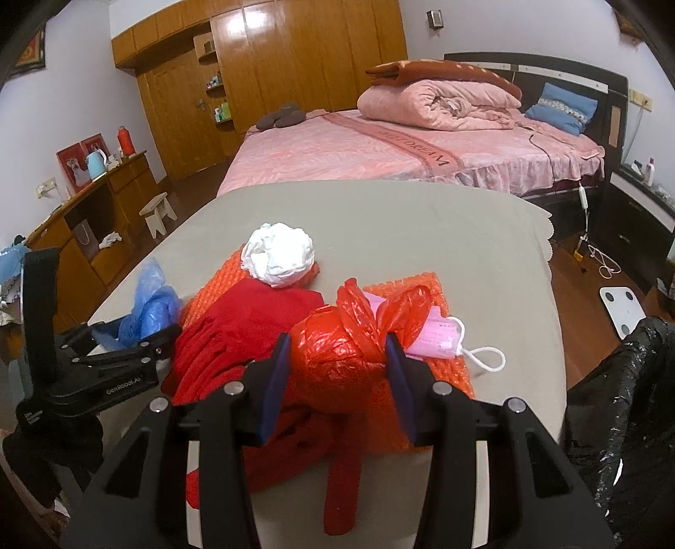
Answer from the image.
the pink face mask at (x=438, y=333) distance to camera = 142 mm
depth at the red plastic bag at (x=349, y=354) = 115 mm
depth to the blue bag at (x=147, y=304) = 178 mm
pixel (x=367, y=258) range from camera = 259 mm
pixel (x=228, y=120) depth = 2601 mm
direct distance the blue bag at (x=147, y=304)–the red plastic bag at (x=349, y=354) = 181 mm
pixel (x=274, y=65) distance to camera = 2173 mm
pixel (x=352, y=245) distance from lens = 278 mm
